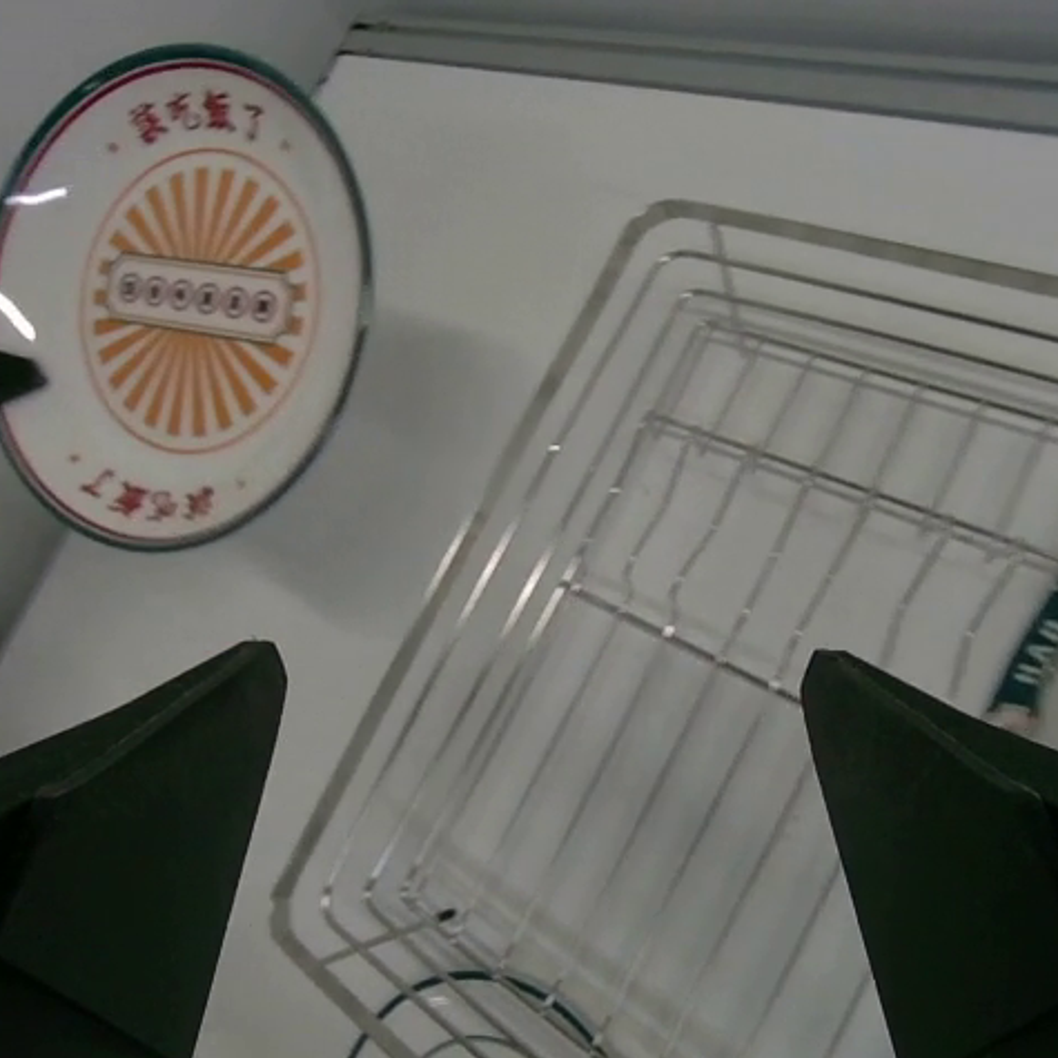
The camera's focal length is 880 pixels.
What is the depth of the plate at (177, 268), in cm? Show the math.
Real span: about 19.5 cm
Edges: (111, 541), (233, 53)
Apparent span = sqrt((233 - 111)^2 + (541 - 53)^2) = 503 px
Depth = focal length * real span / apparent span = 880 * 19.5 / 503 = 34.1 cm
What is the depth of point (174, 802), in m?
0.11
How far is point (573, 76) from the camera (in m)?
0.64
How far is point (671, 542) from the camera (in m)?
0.49
